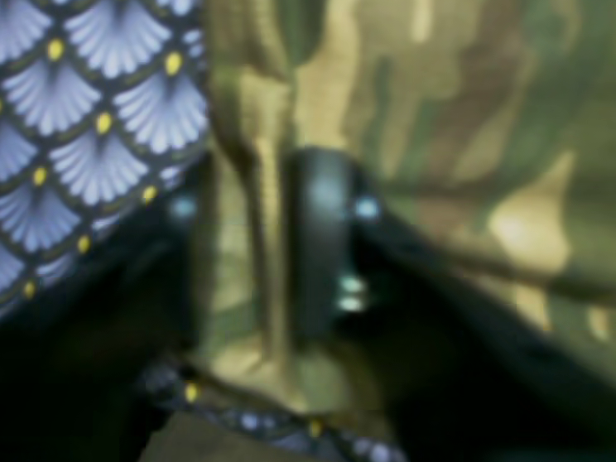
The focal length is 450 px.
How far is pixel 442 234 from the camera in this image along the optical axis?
0.393 feet

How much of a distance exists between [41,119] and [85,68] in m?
0.023

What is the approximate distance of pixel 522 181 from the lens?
121 millimetres

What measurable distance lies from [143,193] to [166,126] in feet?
0.073

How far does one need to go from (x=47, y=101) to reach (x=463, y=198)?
0.419ft

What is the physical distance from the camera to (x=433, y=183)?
120mm

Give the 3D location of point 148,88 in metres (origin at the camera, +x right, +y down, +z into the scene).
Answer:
(-0.049, -0.043, 0.131)

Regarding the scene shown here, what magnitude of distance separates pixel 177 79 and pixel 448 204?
0.085 meters

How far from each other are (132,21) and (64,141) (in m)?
0.043

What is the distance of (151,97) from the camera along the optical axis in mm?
131

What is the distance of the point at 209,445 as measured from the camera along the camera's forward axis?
96.0 cm

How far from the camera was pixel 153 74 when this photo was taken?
0.426 feet

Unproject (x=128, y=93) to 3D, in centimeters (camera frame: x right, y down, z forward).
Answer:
(-5.5, -4.2, 13.1)

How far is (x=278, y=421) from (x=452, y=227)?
72 millimetres

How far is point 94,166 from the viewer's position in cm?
13.6

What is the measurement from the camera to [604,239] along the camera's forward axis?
0.399ft

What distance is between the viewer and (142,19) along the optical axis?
0.417 ft

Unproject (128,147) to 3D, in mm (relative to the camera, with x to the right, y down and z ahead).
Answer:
(-56, -26, 134)
